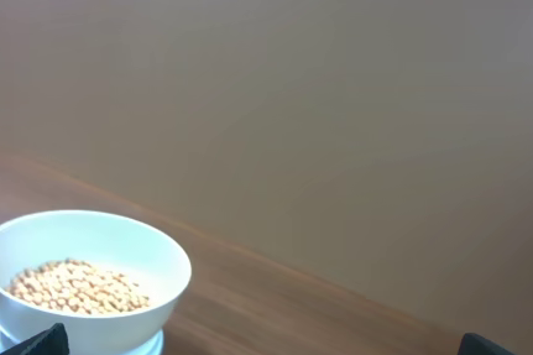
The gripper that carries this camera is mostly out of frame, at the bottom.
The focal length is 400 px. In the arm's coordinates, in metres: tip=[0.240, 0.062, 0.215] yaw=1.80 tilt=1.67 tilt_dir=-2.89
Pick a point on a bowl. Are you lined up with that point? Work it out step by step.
Bowl: pixel (95, 236)
Spot straight below the gripper: below the picture
Error right in the picture ≈ -0.137 m
Error up in the picture ≈ 0.300 m
Picture right, in the arm's axes = (cos(yaw), sin(yaw)) = (cos(1.80), sin(1.80)) = (-0.227, 0.974)
Picture up, in the arm's axes = (-sin(yaw), cos(yaw)) = (-0.974, -0.227)
Move = error right * picture right + error up * picture up = -0.137 * (-0.227, 0.974) + 0.300 * (-0.974, -0.227) = (-0.261, -0.202) m
Target = tip + move = (0.240, 0.062) + (-0.261, -0.202) = (-0.021, -0.140) m
Distance to move = sqrt((-0.261)^2 + (-0.202)^2) = 0.330 m
Lined up (within 0.02 m)? 0.330 >= 0.02, so no
